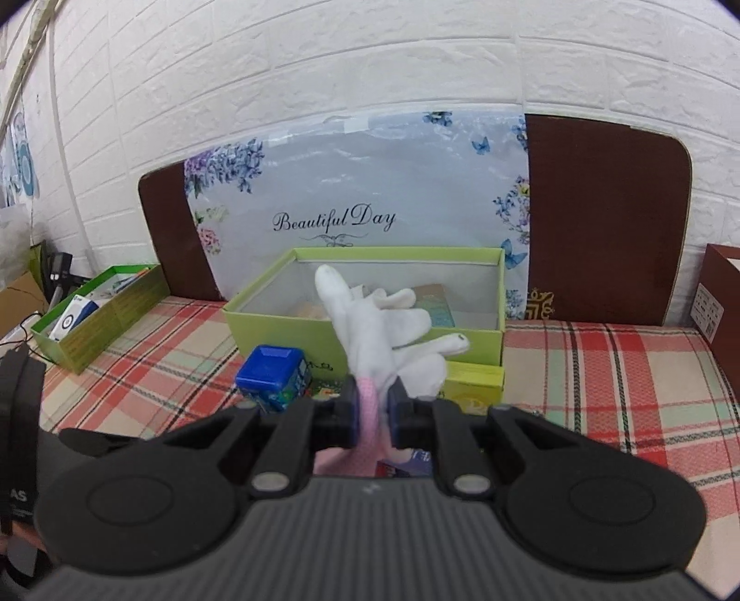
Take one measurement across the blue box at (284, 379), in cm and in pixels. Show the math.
Real size ≈ 6.6 cm
Edge pixels: (247, 358), (305, 392)
Size in the image = √((305 - 247)² + (392 - 358)²) = 67 px
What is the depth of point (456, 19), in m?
0.274
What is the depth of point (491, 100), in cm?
31.5
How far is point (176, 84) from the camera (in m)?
0.409
